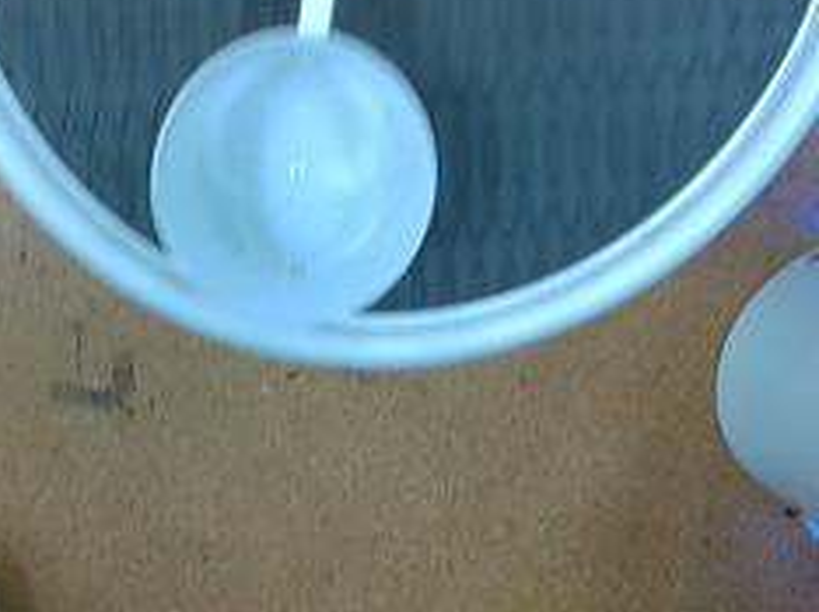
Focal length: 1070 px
Q: Let's figure out how wide the cup seen at 299,162 is. (Unit: cm)
A: 7.3
Q: what is distance of the cup seen at 299,162 to the camera
(Unit: cm)
A: 33.8
